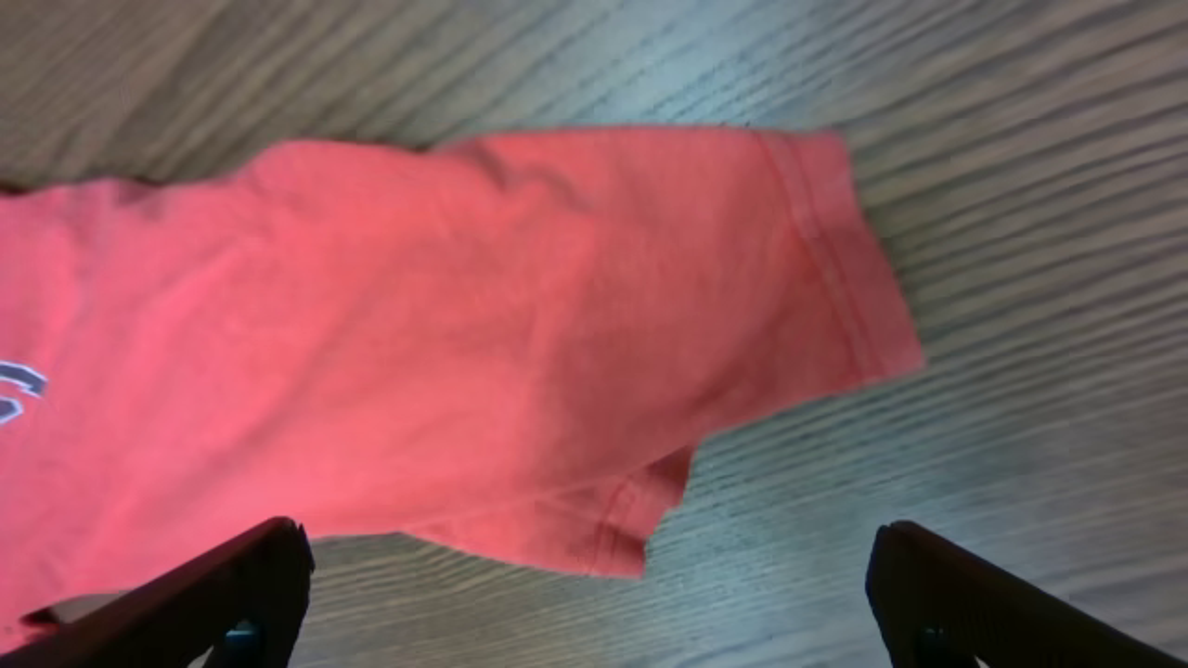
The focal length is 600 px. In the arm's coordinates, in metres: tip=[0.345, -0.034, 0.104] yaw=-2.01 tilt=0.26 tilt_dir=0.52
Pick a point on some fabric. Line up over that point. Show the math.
Fabric: pixel (364, 340)
Spot straight below the gripper: (663, 346)
Error right in the picture ≈ -0.113 m
Error up in the picture ≈ -0.007 m
Picture right, in the arm's axes = (cos(yaw), sin(yaw)) = (cos(-2.01), sin(-2.01)) = (-0.425, -0.905)
Picture up, in the arm's axes = (-sin(yaw), cos(yaw)) = (0.905, -0.425)
Move = error right × picture right + error up × picture up = -0.113 × (-0.425, -0.905) + (-0.007) × (0.905, -0.425) = (0.042, 0.105) m
Goal = tip + move = (0.345, -0.034) + (0.042, 0.105) = (0.387, 0.071) m
Distance to move = √(0.042² + 0.105²) = 0.113 m
Already lined up (within 0.02 m)? 0.113 ≥ 0.02, so no
